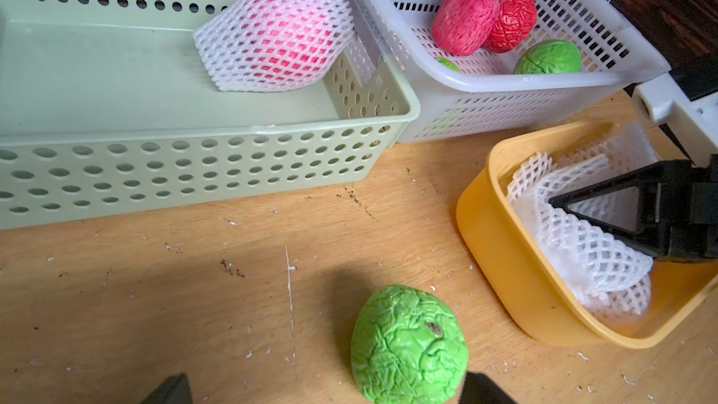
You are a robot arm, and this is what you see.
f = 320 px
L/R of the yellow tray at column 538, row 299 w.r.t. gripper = right
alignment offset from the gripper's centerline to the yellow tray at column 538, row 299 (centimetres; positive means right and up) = 15.6, -6.6
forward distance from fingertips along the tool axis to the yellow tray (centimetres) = 11.3
